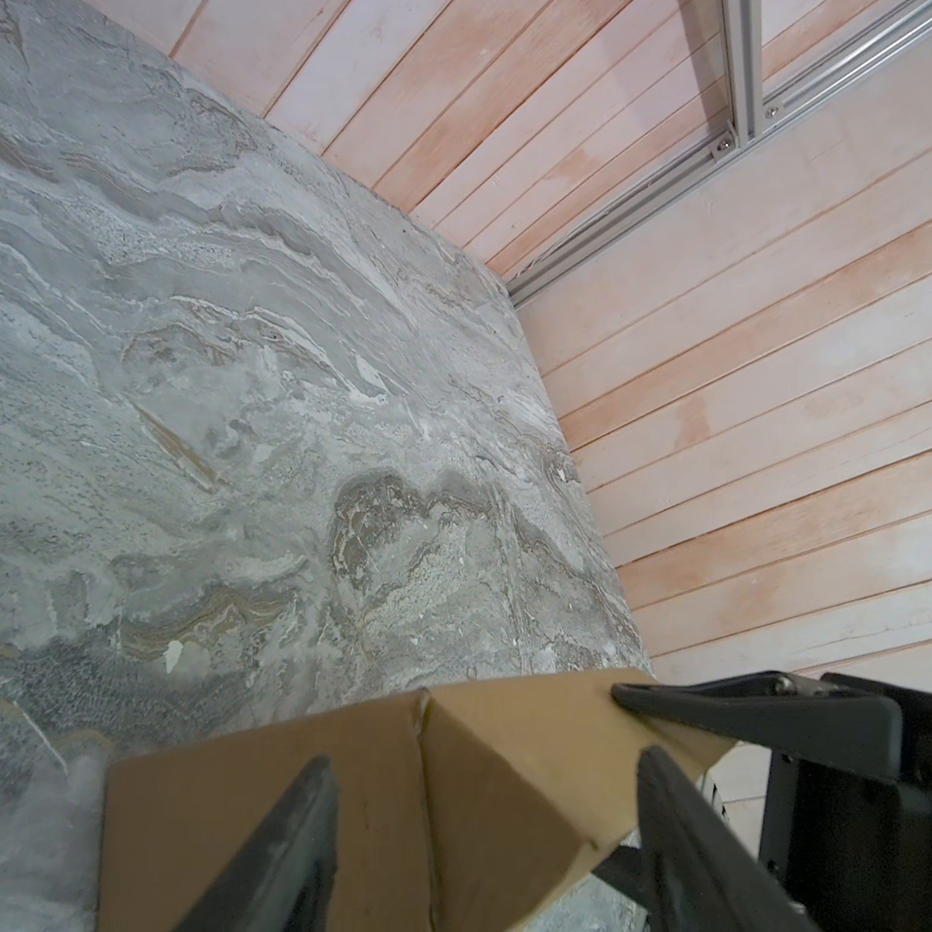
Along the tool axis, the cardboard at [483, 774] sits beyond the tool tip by 1.3 cm.
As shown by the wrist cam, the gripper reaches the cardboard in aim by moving down.
